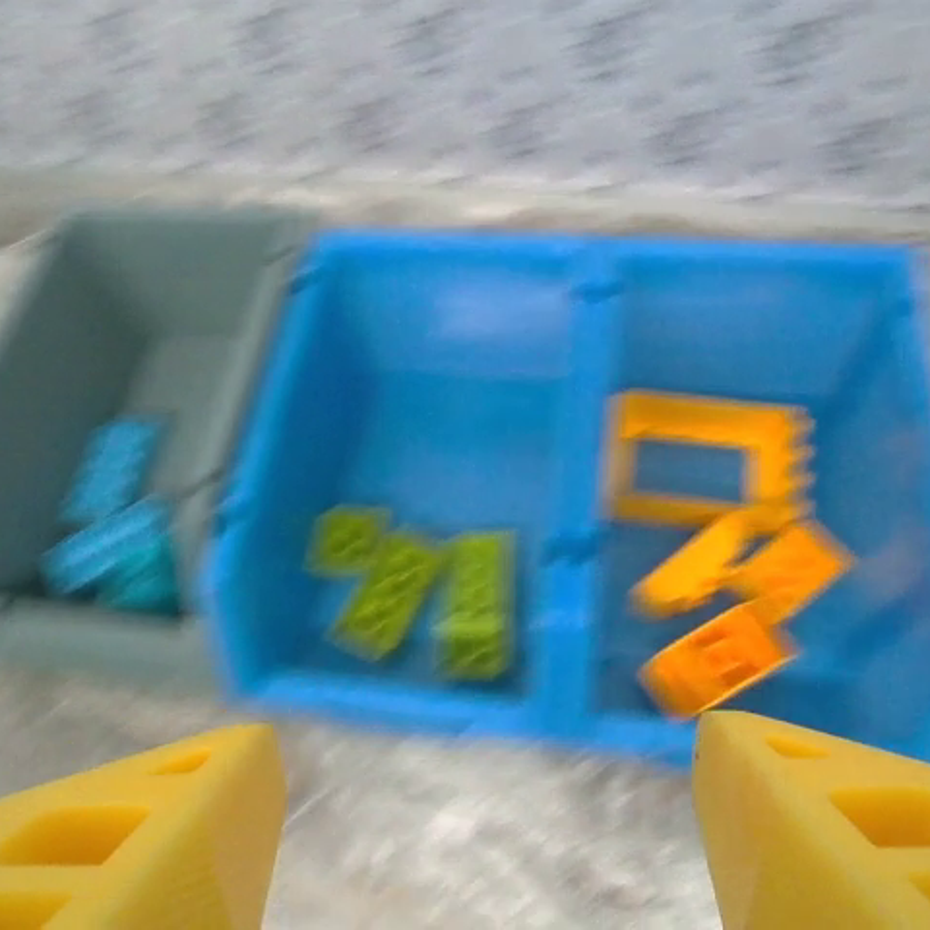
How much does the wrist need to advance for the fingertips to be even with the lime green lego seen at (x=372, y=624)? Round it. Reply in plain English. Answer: Moving straight along its axis, the tool tip reaches the level of the lime green lego seen at (x=372, y=624) after 0.25 meters.
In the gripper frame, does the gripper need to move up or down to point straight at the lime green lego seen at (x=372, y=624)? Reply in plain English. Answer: In gripper coordinates, pointing straight at the lime green lego seen at (x=372, y=624) requires the gripper to move down.
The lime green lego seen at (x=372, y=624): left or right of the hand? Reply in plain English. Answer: Relative to the end effector, the lime green lego seen at (x=372, y=624) falls on the left.
